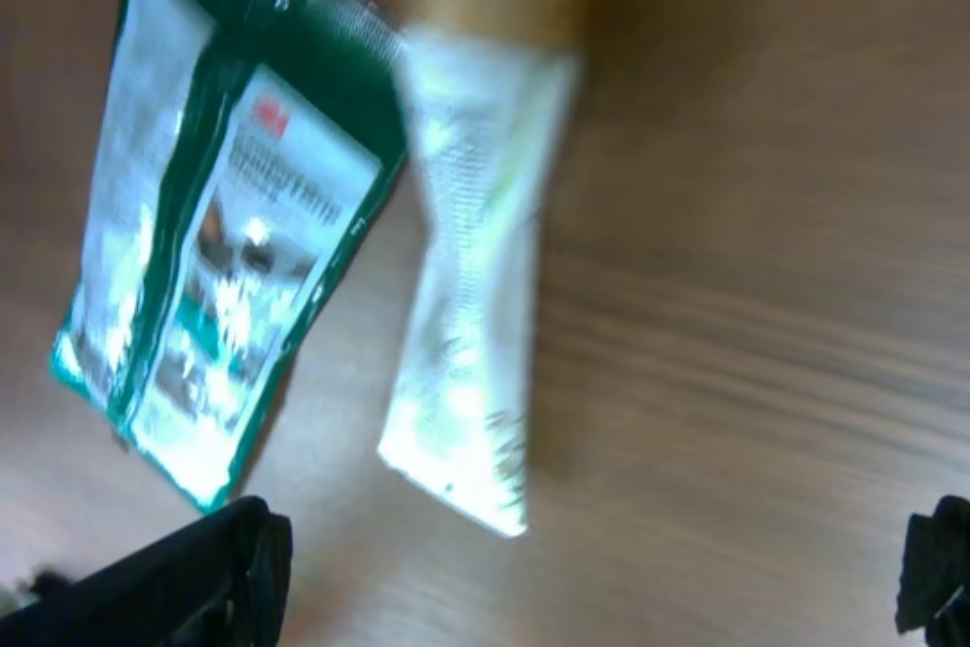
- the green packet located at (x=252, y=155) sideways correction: Left 12.6cm.
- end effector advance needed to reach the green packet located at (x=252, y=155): 16.6cm.
